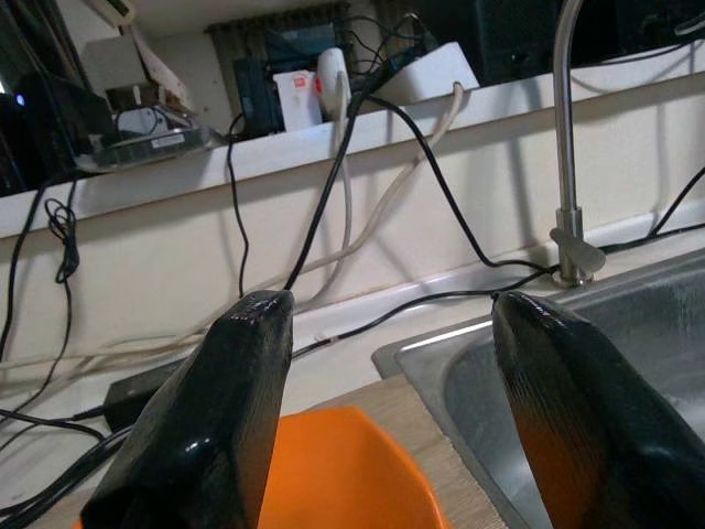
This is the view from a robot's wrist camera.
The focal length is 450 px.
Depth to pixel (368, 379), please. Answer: 428 mm
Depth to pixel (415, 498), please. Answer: 202 mm
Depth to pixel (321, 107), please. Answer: 499 mm
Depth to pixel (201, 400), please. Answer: 61 mm
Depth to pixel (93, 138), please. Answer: 492 mm
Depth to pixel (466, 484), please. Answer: 282 mm
